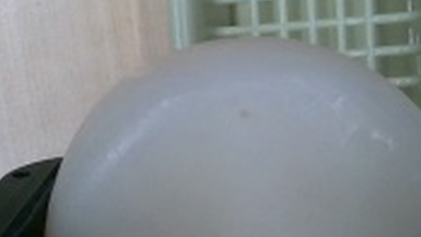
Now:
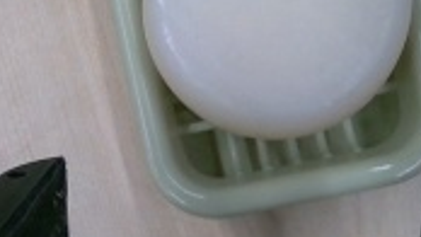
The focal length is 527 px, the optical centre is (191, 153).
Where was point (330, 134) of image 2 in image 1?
hidden
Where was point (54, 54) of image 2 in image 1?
[87, 84]
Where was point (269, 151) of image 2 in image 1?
hidden
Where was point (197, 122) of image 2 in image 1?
hidden
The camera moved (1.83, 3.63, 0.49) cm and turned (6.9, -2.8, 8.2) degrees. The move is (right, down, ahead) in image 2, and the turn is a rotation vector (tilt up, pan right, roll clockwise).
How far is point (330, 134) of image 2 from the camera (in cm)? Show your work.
Same point in image 1: hidden, so can't triangulate
Depth ≈ 15.6 cm
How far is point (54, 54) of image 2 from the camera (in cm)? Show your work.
Same point in image 1: (87, 84)
Lens distortion: small
Corrected for the turn = (87, 84) rotated by (-6.9, 2.8, -8.2) degrees = (110, 161)
Shift in y = 161 - 54 = 107 px
Pixels from centre = 161 - 153 = 8 px
Depth = (focal length * move down - pixels from centre * move ahead) / shift = (527 * 3.63 - 8 * 0.49) / 107 = (1913.01 - 3.92) / 107 = 1909.09 / 107 = 17.8 cm
